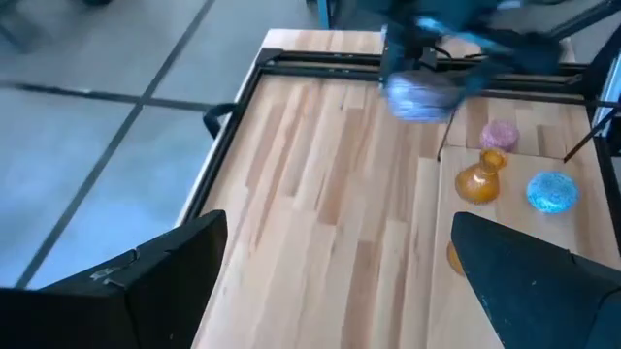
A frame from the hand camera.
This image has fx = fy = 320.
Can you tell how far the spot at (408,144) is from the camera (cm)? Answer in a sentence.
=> From the viewpoint of this photo, the spot at (408,144) is 65.6 cm away.
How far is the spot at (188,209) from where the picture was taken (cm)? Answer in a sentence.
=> The distance from the camera to the spot at (188,209) is 62.8 cm.
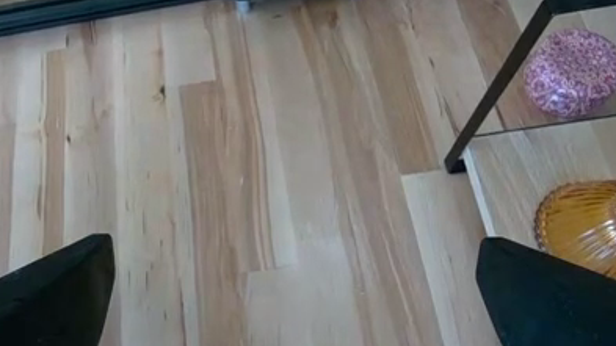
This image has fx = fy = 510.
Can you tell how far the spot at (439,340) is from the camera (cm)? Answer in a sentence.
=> From the viewpoint of this photo, the spot at (439,340) is 35.6 cm away.
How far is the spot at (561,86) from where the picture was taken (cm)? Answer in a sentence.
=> The distance from the camera to the spot at (561,86) is 39.3 cm.
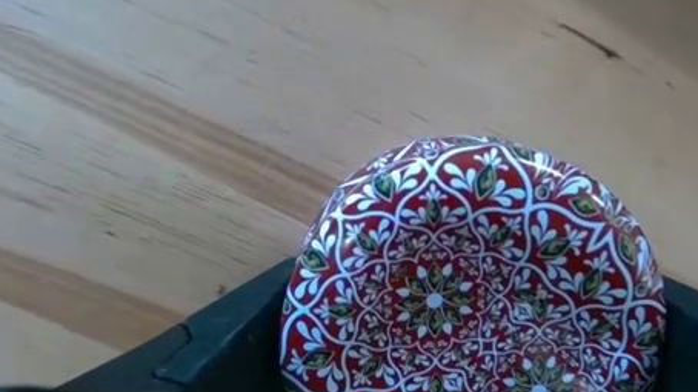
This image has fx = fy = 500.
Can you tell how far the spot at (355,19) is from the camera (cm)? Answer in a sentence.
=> From the viewpoint of this photo, the spot at (355,19) is 10.0 cm away.
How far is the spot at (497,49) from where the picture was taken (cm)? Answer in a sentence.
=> The distance from the camera to the spot at (497,49) is 10.1 cm.
